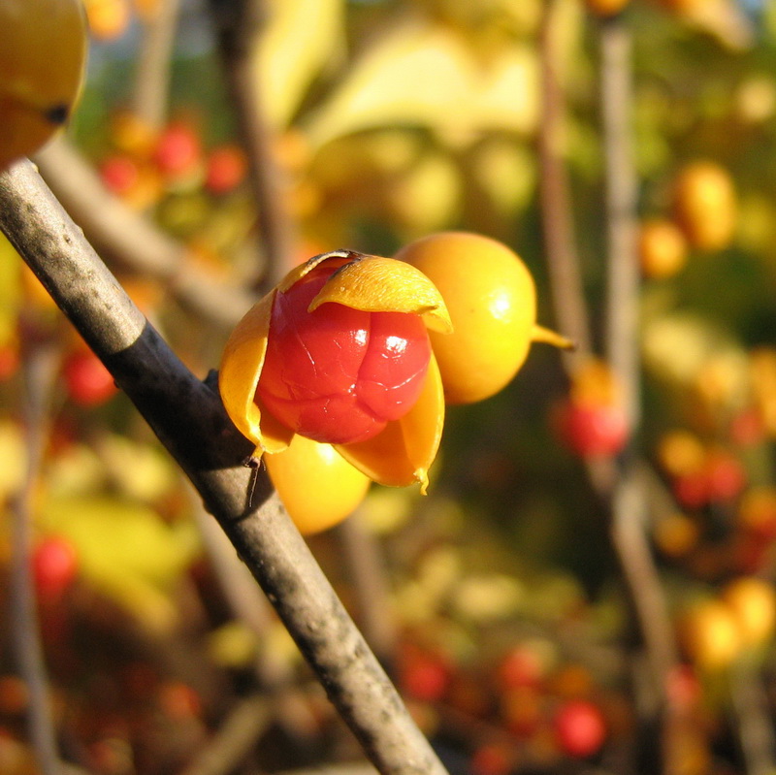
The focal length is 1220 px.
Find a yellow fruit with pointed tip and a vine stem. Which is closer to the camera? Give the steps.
Yellow fruit with pointed tip: at (478, 311), depth ≈ 5.6 cm
Vine stem: at (629, 371), depth ≈ 10.8 cm
Depths: 5.6 < 10.8
Closer: yellow fruit with pointed tip
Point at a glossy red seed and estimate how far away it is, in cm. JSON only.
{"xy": [340, 365], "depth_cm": 5.4}
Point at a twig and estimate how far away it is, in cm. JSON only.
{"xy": [134, 237], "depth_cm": 9.5}
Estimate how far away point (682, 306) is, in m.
0.14
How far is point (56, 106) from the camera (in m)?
0.05
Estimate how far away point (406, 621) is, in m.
0.13
